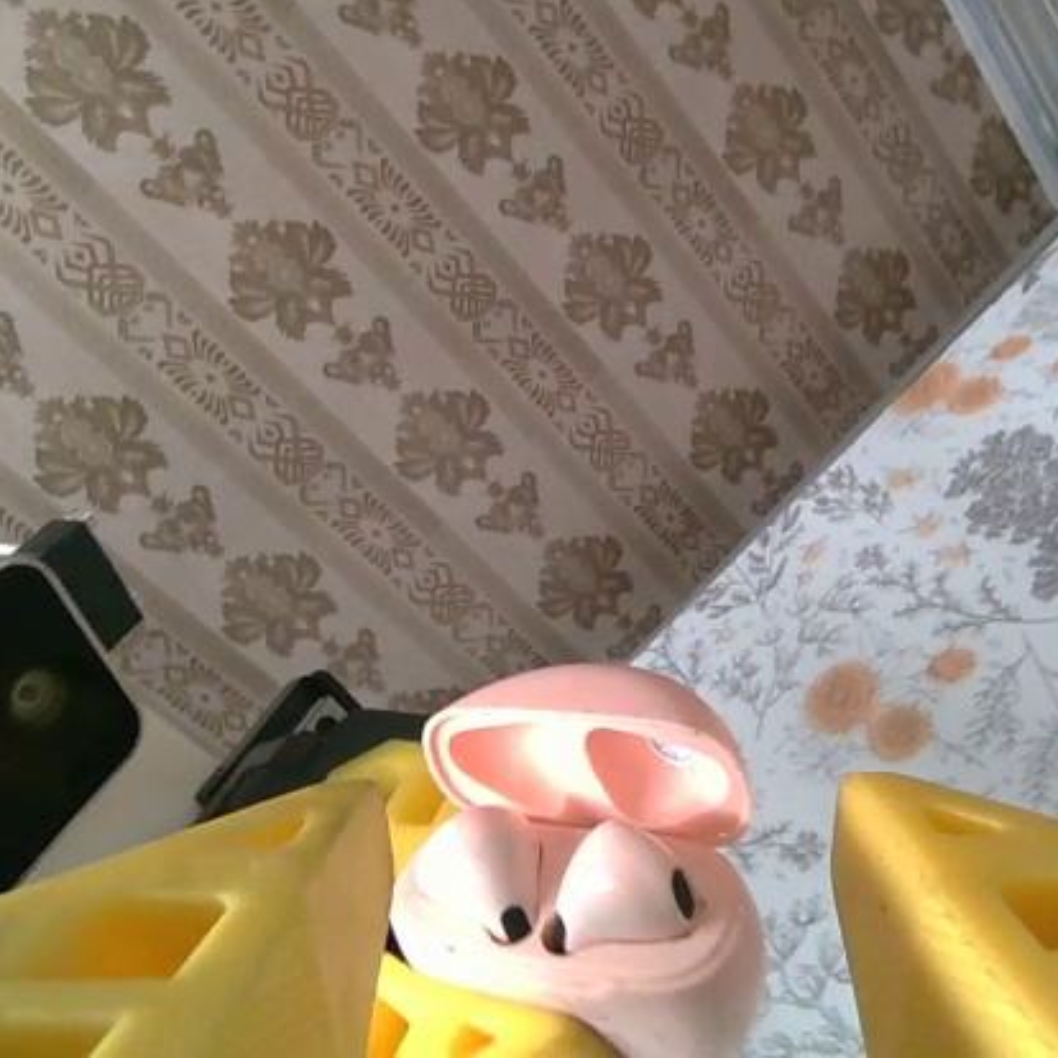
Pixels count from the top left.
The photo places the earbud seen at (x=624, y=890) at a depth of 0.115m.
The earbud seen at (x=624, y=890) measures 0.015m across.
